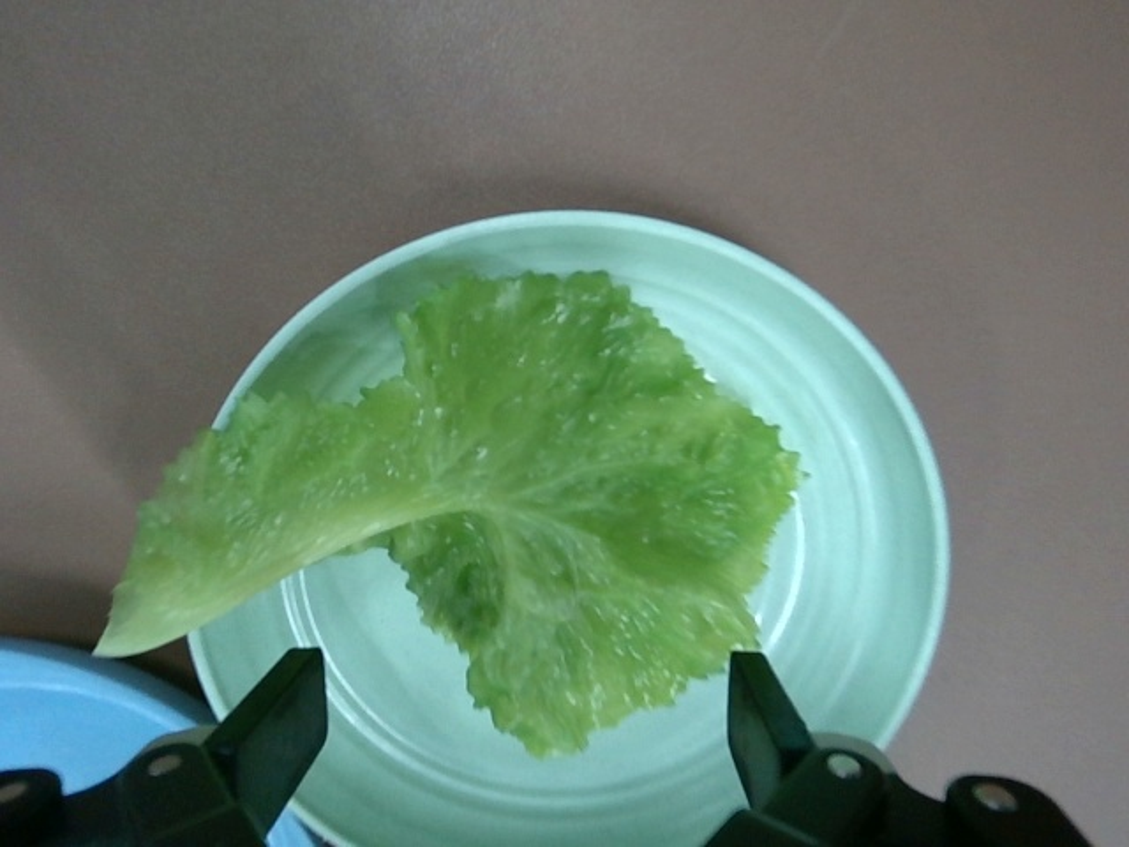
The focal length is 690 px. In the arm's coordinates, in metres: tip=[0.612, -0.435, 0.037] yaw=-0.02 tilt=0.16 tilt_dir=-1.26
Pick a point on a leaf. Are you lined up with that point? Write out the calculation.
Leaf: pixel (549, 512)
Where the gripper would land: (527, 649)
Offset right in the picture ≈ 0.006 m
Offset up in the picture ≈ 0.038 m
Picture right, in the arm's axes = (cos(yaw), sin(yaw)) = (cos(-0.02), sin(-0.02)) = (1.000, -0.020)
Picture up, in the arm's axes = (-sin(yaw), cos(yaw)) = (0.020, 1.000)
Move = offset right × picture right + offset up × picture up = 0.006 × (1.000, -0.020) + 0.038 × (0.020, 1.000) = (0.007, 0.038) m
Target = tip + move = (0.612, -0.435) + (0.007, 0.038) = (0.619, -0.397) m
Distance to move = √(0.007² + 0.038²) = 0.039 m
Lined up (within 0.02 m)? 0.039 ≥ 0.02, so no
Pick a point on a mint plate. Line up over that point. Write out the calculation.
Mint plate: pixel (865, 532)
Where the gripper would land: (527, 649)
Offset right in the picture ≈ 0.094 m
Offset up in the picture ≈ 0.026 m
Picture right, in the arm's axes = (cos(yaw), sin(yaw)) = (cos(-0.02), sin(-0.02)) = (1.000, -0.020)
Picture up, in the arm's axes = (-sin(yaw), cos(yaw)) = (0.020, 1.000)
Move = offset right × picture right + offset up × picture up = 0.094 × (1.000, -0.020) + 0.026 × (0.020, 1.000) = (0.095, 0.024) m
Target = tip + move = (0.612, -0.435) + (0.095, 0.024) = (0.707, -0.411) m
Distance to move = √(0.095² + 0.024²) = 0.098 m
Lined up already (within 0.02 m)? 0.098 ≥ 0.02, so no
